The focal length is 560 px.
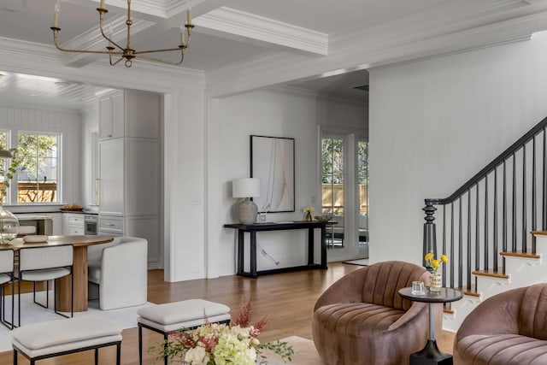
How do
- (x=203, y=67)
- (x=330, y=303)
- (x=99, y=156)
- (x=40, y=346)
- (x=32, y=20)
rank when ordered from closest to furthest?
(x=40, y=346) < (x=330, y=303) < (x=32, y=20) < (x=203, y=67) < (x=99, y=156)

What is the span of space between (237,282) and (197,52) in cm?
304

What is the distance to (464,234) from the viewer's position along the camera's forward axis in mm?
5602

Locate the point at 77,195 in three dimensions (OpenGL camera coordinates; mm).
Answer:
(-3770, -246, -10727)

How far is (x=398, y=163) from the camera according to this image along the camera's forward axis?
6.14 meters

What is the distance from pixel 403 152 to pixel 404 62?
3.16 feet

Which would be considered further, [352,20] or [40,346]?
[352,20]

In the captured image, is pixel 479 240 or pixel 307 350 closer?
pixel 307 350

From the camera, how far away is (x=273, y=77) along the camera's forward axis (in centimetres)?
674

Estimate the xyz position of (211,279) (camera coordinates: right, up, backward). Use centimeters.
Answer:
(-86, -135, -771)

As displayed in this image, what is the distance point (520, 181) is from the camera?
202 inches

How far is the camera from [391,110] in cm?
620

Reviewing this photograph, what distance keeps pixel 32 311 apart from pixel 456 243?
172 inches

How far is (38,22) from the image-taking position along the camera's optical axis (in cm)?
538

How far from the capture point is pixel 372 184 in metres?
6.41

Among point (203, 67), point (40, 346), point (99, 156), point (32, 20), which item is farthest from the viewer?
point (99, 156)

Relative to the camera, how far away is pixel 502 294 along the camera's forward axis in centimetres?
353

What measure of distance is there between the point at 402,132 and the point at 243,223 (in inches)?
114

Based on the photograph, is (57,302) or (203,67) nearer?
(57,302)

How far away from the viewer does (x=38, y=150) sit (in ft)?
34.1

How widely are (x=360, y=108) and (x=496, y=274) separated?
574 centimetres

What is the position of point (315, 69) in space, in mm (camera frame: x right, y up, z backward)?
(464, 1238, -6125)

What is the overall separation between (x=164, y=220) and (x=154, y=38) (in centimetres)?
282
